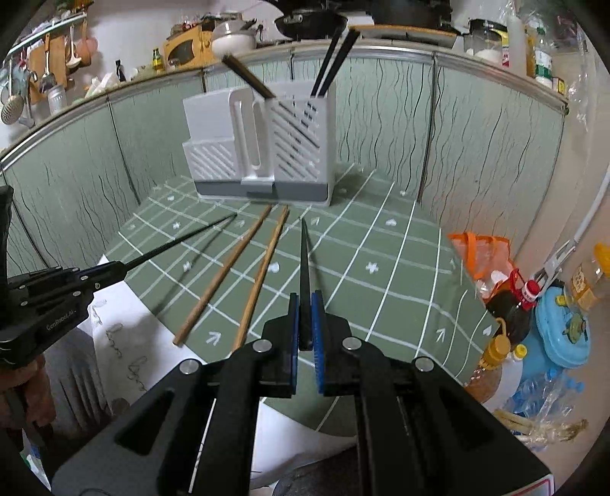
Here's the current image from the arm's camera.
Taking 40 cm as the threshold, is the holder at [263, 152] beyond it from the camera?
no

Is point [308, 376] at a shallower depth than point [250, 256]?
yes

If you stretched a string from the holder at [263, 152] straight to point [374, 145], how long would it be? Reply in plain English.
Somewhere around 48.1 cm.

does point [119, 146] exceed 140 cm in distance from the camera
no

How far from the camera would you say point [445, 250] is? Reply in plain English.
Its depth is about 25.9 cm.

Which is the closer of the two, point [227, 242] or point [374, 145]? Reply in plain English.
Point [227, 242] is closer.

